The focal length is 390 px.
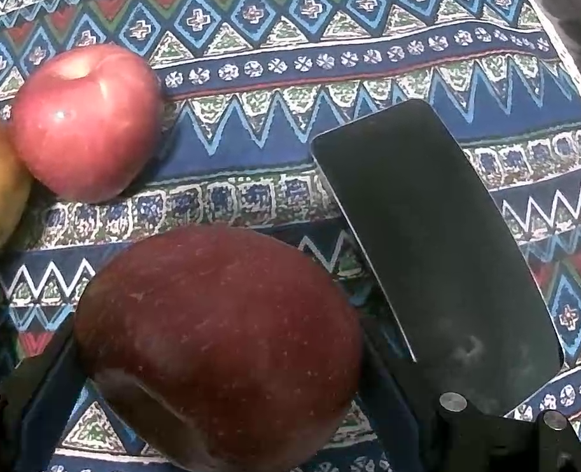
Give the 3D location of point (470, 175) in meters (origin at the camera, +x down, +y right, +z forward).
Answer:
(-0.029, 0.093, 0.184)

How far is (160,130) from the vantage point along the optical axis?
0.163 meters

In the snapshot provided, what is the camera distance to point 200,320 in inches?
3.18

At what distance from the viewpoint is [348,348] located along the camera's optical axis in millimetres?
96

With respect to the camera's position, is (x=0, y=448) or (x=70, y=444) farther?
(x=70, y=444)

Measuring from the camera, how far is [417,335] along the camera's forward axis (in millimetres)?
163

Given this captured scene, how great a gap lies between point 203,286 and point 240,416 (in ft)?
0.100

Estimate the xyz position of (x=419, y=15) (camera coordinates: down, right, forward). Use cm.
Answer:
(-13.5, 8.7, 21.0)

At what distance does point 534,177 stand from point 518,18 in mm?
120

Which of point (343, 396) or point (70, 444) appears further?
point (70, 444)

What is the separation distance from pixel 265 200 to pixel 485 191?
0.368ft

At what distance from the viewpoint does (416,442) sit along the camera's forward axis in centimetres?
7.1

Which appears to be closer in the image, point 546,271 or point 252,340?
point 252,340

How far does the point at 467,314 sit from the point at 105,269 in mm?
150

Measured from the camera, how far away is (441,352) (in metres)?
0.161

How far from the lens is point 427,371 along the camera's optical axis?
6.25 inches

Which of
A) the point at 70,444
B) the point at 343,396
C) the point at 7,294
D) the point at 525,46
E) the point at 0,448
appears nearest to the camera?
the point at 0,448

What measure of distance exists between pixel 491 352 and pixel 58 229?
221 mm

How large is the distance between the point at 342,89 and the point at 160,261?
0.159 meters

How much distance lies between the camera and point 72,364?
0.289 ft

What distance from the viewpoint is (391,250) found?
0.569 ft

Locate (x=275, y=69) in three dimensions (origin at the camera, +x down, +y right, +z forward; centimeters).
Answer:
(-9.4, -0.6, 20.9)

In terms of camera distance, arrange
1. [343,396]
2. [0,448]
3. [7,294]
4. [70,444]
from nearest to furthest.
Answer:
[0,448] → [343,396] → [70,444] → [7,294]
